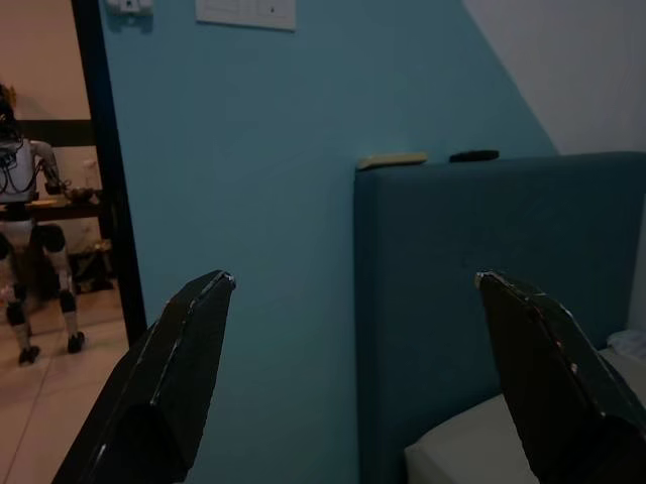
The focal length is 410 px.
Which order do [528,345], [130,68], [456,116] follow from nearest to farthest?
[528,345]
[130,68]
[456,116]

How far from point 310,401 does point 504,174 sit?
0.62 meters

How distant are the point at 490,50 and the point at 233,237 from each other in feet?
2.13

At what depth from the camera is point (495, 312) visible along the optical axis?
10.2 cm

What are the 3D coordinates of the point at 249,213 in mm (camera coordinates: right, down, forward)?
(-140, -51, 739)

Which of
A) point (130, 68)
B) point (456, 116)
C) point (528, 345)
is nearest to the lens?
point (528, 345)

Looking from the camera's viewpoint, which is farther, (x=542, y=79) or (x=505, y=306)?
(x=542, y=79)

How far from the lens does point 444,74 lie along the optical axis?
2.707 feet

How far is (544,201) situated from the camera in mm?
872

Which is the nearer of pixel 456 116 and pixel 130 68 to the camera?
pixel 130 68

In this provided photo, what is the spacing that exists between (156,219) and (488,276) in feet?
2.14

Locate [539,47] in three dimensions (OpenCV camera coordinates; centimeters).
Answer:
(46.1, -42.2, 88.4)

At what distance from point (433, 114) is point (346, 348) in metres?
0.52

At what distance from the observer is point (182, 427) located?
7.4 centimetres

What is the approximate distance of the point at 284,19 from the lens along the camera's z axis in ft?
2.25

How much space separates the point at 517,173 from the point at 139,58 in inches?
28.43

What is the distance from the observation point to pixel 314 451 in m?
0.89

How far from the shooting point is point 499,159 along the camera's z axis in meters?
0.91

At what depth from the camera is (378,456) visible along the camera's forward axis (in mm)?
827

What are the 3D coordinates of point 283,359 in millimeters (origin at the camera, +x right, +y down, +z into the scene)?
(-89, 237, 819)

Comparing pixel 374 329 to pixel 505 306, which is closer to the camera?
pixel 505 306

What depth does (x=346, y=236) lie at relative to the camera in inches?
32.53

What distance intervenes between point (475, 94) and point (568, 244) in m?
0.40
